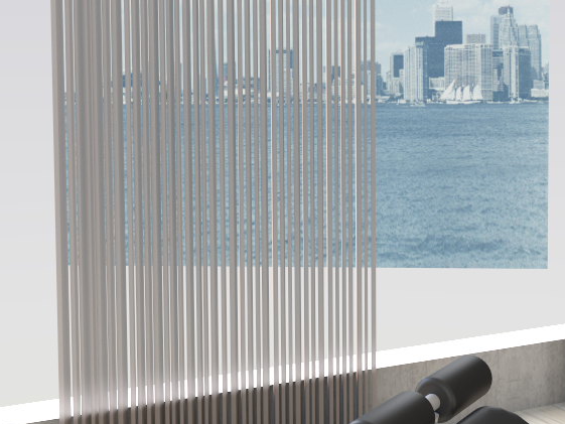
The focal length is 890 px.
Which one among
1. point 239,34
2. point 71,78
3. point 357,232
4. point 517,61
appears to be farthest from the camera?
point 517,61

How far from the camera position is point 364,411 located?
330 centimetres

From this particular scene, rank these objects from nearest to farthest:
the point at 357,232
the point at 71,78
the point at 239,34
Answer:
1. the point at 71,78
2. the point at 239,34
3. the point at 357,232

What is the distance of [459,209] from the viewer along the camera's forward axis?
32.2m

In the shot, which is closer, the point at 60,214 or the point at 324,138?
the point at 60,214

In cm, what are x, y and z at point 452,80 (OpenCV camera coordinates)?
(608, -471, 3158)

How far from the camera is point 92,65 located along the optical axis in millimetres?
2675

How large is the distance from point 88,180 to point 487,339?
182 centimetres

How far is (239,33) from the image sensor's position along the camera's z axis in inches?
112

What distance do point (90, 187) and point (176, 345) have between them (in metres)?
0.59

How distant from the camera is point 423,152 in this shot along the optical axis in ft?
105

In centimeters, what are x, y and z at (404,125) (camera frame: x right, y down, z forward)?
(439, -312, 3196)

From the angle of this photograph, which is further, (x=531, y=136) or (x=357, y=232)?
(x=531, y=136)

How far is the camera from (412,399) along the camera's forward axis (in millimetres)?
1503

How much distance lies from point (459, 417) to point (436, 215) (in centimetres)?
2918

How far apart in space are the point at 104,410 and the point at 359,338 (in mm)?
903

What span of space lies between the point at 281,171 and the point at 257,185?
10cm

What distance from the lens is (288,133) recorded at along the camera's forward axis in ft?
9.73

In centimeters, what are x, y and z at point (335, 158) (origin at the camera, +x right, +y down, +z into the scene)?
(18, -18, 305)

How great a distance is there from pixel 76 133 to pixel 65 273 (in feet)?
1.40

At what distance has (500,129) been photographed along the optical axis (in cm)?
3165

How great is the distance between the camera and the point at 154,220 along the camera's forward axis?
111 inches
